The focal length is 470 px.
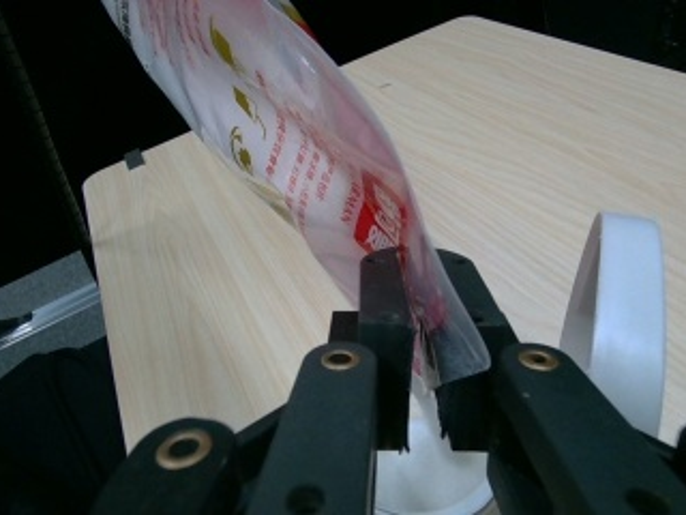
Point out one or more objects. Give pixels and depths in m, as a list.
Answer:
- pouch (294, 138): 0.108 m

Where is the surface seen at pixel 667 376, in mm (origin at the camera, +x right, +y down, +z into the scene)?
(182, 67, 248)

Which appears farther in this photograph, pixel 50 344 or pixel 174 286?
pixel 50 344

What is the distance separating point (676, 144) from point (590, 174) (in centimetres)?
8.3

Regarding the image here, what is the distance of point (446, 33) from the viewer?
66.0 centimetres

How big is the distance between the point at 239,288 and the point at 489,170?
0.793 feet

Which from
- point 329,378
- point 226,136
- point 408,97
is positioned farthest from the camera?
point 408,97

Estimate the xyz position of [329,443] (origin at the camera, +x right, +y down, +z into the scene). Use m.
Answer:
(-0.002, 0.022, 0.055)

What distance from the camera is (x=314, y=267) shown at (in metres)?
0.378

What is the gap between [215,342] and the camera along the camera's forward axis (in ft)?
1.138

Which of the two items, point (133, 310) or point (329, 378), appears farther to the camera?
point (133, 310)

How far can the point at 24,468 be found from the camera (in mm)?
378

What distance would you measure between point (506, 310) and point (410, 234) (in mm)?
242

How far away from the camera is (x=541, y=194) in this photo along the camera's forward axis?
37.7cm

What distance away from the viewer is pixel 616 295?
87mm

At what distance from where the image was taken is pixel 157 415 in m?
0.314

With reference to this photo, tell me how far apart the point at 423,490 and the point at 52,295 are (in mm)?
1471

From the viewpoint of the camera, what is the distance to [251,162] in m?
0.137
